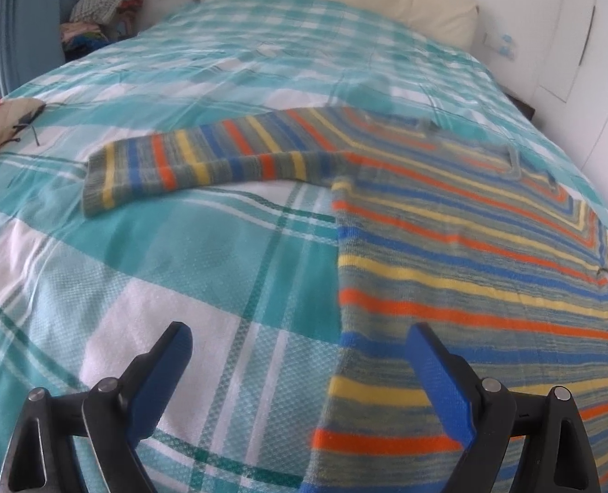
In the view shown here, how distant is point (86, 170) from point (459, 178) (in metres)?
0.388

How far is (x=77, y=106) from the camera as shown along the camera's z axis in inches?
12.52

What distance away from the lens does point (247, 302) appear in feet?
0.501

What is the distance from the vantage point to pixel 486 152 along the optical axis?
0.332 meters

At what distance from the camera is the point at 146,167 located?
0.218 m

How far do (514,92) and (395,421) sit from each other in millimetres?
1815

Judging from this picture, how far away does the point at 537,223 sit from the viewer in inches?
9.63

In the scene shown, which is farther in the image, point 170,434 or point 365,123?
point 365,123

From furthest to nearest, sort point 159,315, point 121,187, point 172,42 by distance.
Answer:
point 172,42 > point 121,187 > point 159,315

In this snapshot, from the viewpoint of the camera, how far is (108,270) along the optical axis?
0.148 m

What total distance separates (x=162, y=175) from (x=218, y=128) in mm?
93

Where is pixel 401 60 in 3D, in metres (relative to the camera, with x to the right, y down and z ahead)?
(0.360, -0.678, 0.829)

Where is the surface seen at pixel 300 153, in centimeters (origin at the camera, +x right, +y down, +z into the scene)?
(-0.3, -8.2, 24.4)

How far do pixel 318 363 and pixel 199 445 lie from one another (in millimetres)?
72

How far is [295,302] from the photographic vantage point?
15.8 cm

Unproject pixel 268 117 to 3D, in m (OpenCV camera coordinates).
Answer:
(-0.039, -0.144, 0.293)

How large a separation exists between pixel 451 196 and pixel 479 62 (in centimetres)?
141.1

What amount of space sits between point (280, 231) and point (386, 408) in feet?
0.426

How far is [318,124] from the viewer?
0.298 m

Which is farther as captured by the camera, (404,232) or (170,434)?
(404,232)

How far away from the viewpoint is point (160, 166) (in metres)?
0.219

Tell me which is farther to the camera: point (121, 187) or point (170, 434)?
point (121, 187)

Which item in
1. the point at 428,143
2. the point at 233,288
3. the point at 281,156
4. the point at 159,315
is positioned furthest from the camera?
the point at 428,143
